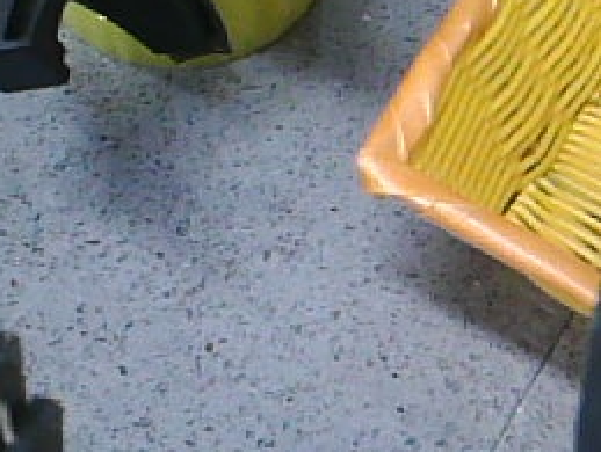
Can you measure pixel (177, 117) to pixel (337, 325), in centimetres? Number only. 9.5
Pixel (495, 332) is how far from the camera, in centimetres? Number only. 35.7
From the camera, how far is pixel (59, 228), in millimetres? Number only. 371
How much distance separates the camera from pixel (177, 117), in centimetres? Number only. 39.6
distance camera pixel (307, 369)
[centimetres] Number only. 34.9
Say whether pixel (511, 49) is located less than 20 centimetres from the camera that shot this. no
